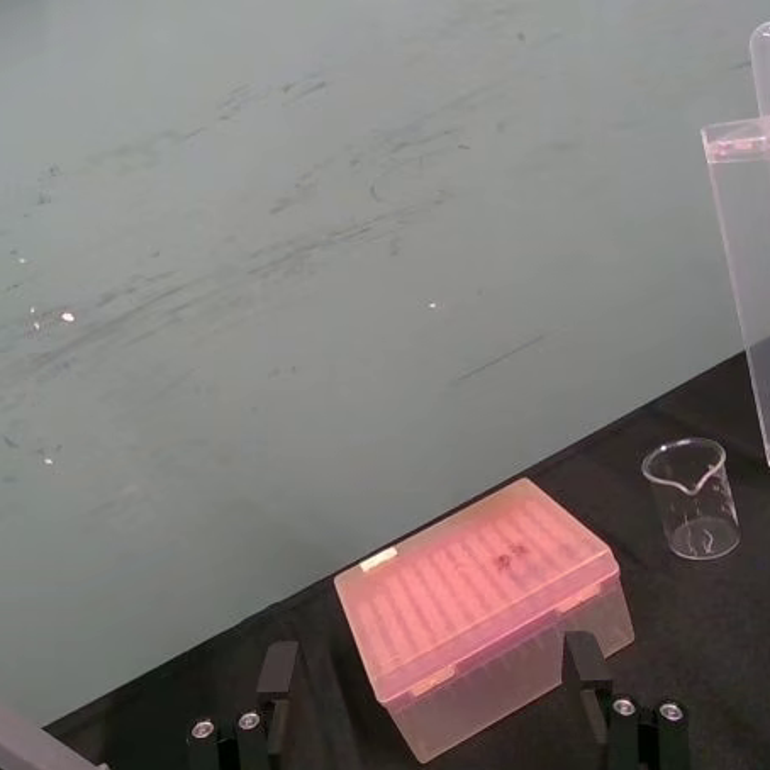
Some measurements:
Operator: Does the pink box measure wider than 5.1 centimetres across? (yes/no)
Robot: yes
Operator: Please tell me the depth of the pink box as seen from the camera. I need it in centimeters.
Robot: 30.5
